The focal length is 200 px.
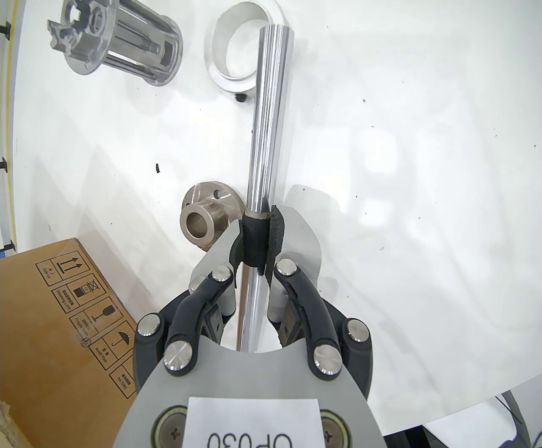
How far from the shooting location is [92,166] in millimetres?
218

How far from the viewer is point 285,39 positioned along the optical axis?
0.079 m

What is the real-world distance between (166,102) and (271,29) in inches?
4.25

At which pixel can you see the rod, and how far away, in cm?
[268, 127], 9.3 cm

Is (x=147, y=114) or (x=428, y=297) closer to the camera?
(x=428, y=297)

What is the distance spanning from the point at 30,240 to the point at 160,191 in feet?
1.333

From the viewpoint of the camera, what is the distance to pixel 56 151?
246 millimetres

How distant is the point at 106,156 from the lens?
0.202 metres

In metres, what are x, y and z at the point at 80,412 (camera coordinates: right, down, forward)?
(-0.165, 0.181, 0.171)

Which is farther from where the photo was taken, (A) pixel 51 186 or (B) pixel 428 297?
(A) pixel 51 186

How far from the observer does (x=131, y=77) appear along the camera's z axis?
0.162 m

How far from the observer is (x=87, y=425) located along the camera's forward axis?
0.553 feet

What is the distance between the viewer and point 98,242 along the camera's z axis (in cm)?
25.5

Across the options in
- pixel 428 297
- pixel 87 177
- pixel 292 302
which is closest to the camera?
pixel 292 302

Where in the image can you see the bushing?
(203,219)

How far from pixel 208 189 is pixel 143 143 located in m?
0.079

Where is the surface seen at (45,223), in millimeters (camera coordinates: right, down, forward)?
(-347, 10, 319)

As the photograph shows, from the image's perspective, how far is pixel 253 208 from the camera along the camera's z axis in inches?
4.32
